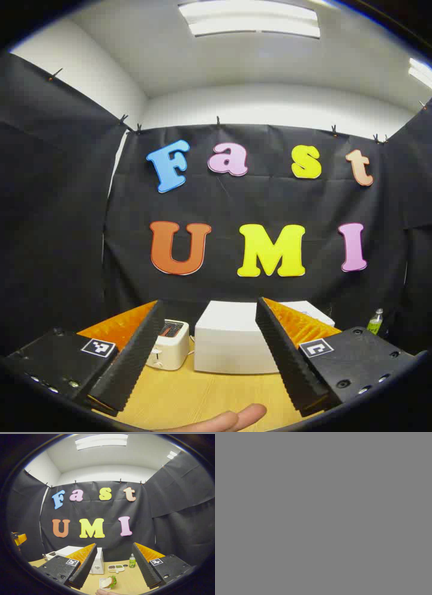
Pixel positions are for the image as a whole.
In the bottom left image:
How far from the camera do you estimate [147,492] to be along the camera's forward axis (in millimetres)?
1107

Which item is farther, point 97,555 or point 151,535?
point 151,535

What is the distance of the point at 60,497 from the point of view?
1.006 meters

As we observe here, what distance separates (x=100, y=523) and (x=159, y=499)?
930mm

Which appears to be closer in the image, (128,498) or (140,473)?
(128,498)

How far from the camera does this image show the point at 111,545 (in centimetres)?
87.8

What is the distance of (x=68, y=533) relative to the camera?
2.982 feet

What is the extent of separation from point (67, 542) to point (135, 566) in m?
0.963

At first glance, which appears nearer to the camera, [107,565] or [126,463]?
[107,565]

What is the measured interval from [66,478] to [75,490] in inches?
43.28

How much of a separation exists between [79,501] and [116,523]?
0.660 metres

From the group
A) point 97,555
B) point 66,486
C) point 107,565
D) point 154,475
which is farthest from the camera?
point 66,486

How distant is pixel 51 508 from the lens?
947 millimetres

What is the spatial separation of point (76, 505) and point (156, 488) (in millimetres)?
1279

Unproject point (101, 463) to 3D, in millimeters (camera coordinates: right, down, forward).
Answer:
(-222, -1727, 1618)

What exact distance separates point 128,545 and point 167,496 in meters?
0.933

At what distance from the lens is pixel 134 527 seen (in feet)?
3.176

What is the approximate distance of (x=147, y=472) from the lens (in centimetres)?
157.2

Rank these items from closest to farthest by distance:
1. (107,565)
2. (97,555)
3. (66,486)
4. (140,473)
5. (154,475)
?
(97,555)
(107,565)
(154,475)
(66,486)
(140,473)

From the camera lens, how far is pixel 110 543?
88.6cm

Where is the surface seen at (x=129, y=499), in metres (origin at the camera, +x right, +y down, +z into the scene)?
(0.342, -0.275, 1.066)

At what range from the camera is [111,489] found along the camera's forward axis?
111.2 cm

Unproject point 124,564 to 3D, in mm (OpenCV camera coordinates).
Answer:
(186, 646, 604)
